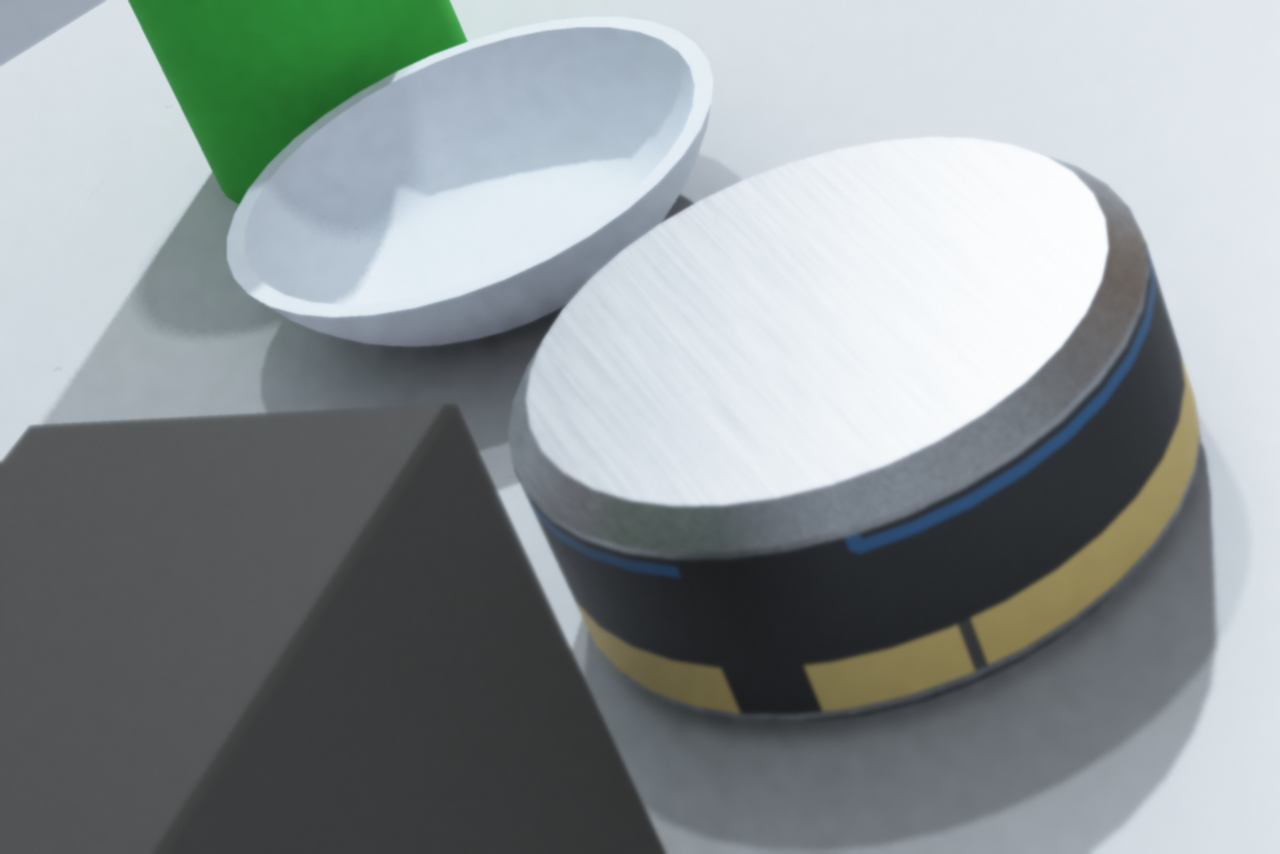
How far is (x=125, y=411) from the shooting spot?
0.530 m

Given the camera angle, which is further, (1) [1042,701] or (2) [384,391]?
(2) [384,391]

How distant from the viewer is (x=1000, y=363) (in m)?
0.391

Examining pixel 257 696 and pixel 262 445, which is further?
pixel 262 445

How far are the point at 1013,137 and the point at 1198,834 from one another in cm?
16.3

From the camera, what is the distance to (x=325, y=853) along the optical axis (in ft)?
1.043

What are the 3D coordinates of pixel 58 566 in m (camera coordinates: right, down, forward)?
(-0.061, 0.015, 0.342)

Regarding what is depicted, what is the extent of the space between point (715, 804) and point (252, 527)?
89 mm

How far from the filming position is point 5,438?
21.11 inches

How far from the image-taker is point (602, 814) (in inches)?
14.34

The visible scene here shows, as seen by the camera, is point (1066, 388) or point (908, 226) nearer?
point (1066, 388)

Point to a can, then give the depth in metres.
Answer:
(859, 429), 0.390 metres

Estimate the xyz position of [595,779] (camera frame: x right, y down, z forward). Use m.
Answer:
(-0.005, 0.039, 0.363)

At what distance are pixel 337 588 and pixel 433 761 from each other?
0.080 feet

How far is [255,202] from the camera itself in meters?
0.527

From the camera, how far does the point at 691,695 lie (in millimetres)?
407

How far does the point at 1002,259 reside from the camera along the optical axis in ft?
1.342

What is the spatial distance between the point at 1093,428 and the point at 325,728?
4.51 inches
